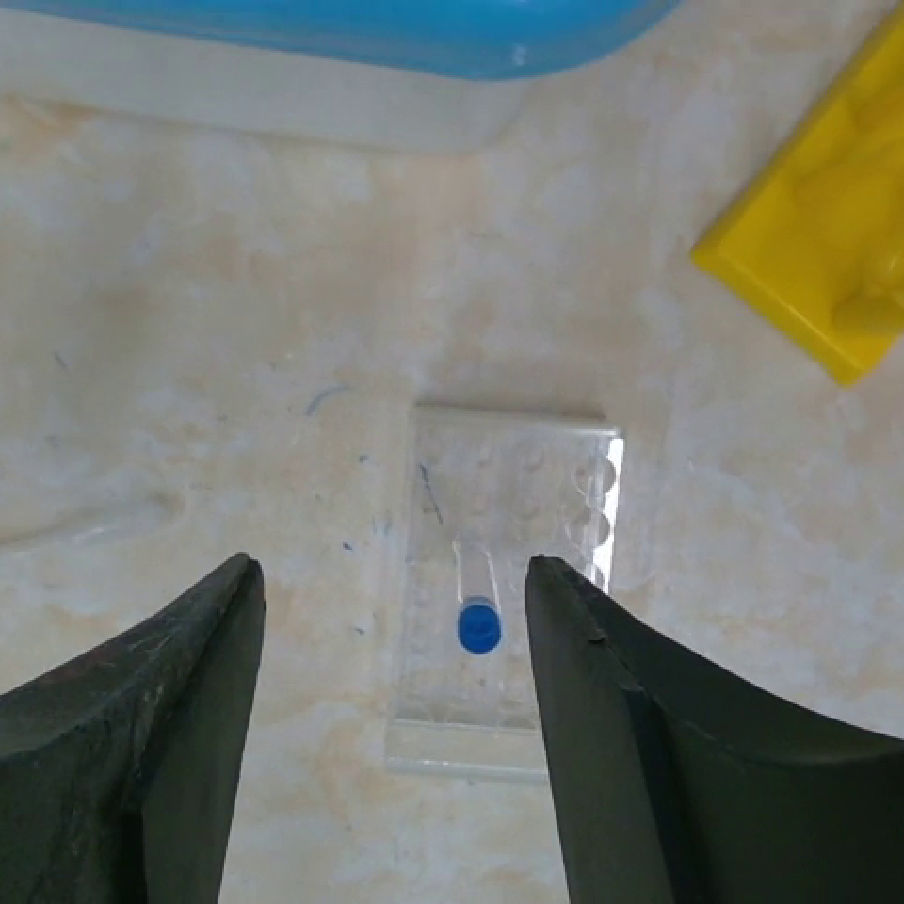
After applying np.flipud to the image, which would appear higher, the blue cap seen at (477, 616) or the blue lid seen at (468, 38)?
the blue cap
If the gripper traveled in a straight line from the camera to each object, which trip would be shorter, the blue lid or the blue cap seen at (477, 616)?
the blue lid
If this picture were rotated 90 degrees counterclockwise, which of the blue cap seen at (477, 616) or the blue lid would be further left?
the blue lid
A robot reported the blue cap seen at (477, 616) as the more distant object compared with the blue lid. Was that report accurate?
yes
